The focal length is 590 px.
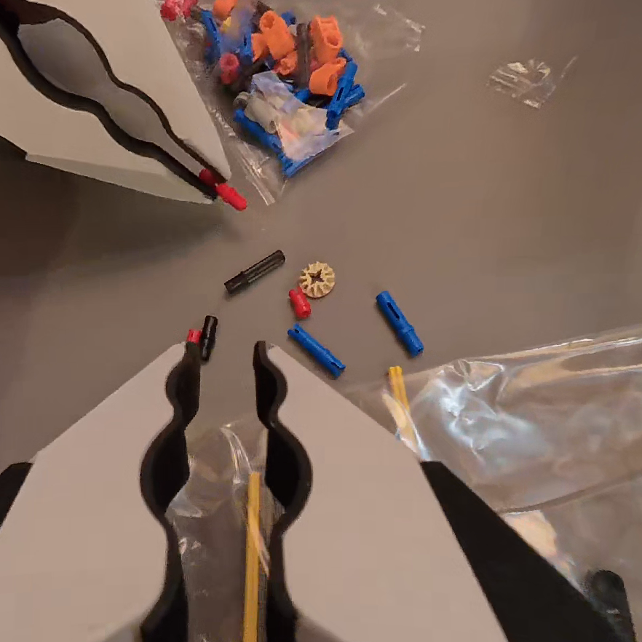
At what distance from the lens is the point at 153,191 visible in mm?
207

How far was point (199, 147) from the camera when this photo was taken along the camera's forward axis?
20.3 cm

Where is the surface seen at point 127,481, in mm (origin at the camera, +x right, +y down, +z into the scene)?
(-30, 24, 84)

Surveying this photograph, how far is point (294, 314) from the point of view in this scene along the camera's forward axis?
214mm

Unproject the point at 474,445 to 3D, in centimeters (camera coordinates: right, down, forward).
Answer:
(4.6, 4.0, 19.0)

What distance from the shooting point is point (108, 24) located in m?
0.178

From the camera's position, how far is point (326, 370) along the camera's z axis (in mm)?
206

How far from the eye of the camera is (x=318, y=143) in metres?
0.229

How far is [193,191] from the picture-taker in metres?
0.209

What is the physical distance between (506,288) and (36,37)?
23.8cm

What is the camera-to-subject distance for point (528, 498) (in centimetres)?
18.3

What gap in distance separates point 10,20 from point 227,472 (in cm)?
17.2

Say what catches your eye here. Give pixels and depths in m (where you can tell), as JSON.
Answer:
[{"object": "red pin", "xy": [230, 196], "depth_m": 0.212}, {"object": "large clear bag", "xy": [627, 462]}]
